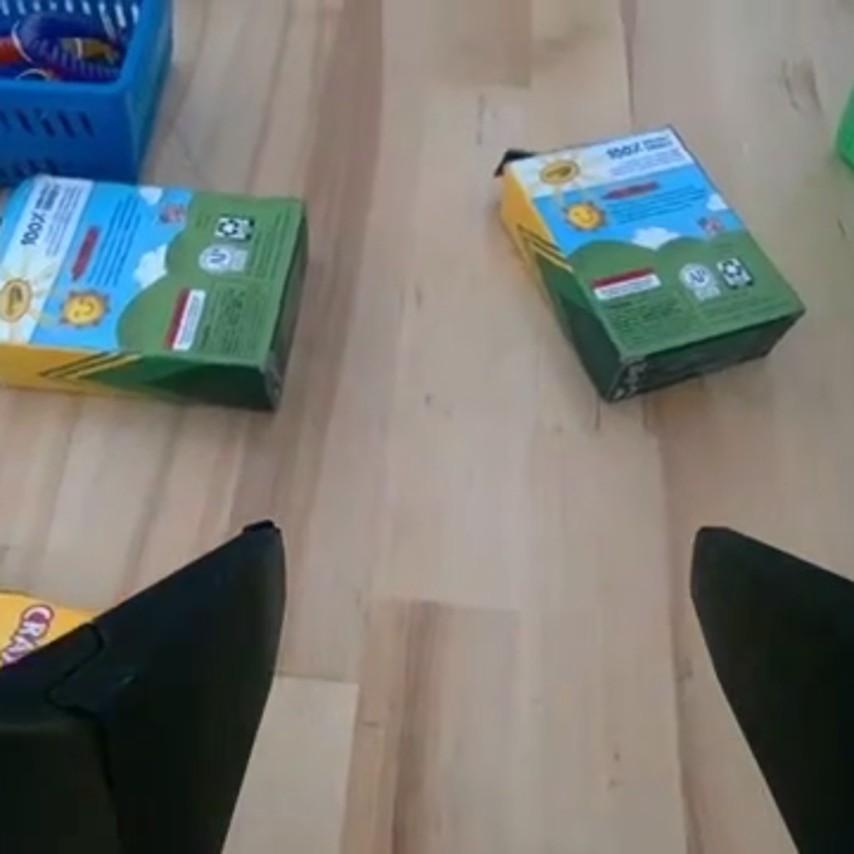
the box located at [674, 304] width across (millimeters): 76
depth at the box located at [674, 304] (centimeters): 26.0
